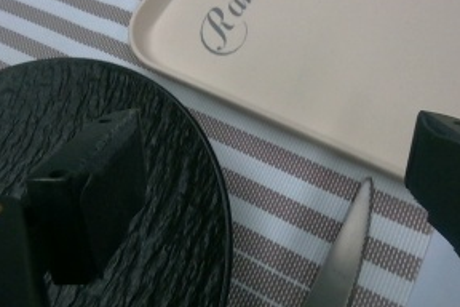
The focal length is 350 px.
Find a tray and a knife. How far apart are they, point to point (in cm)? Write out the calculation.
Tray: pixel (342, 40), depth ≈ 20.4 cm
Knife: pixel (326, 303), depth ≈ 15.5 cm
Difference across the image ≈ 13.4 cm
Depth difference = 20.4 − 15.5 = 4.9 cm
Distance = √(difference across the image² + depth difference²) = √(13.4² + 4.9²) = 14.3 cm
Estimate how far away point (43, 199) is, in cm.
6.9
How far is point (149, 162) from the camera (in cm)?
17.7
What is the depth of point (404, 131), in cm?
17.9
